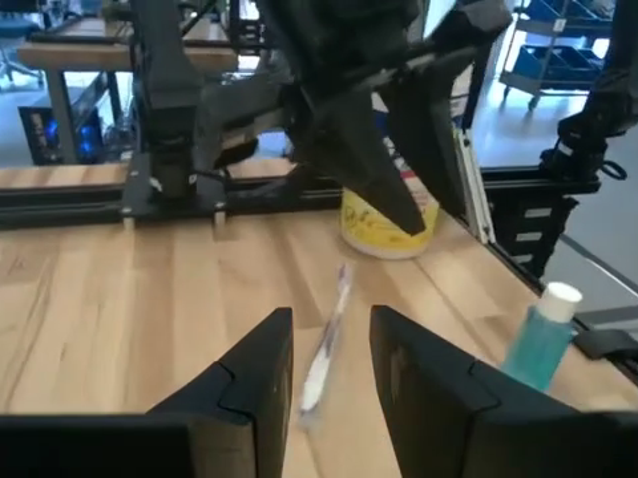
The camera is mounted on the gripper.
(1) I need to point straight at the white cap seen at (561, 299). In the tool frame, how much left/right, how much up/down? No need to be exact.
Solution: Right 0.17 meters / down 0.08 meters.
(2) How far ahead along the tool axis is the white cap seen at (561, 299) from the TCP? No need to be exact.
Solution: 0.17 meters.
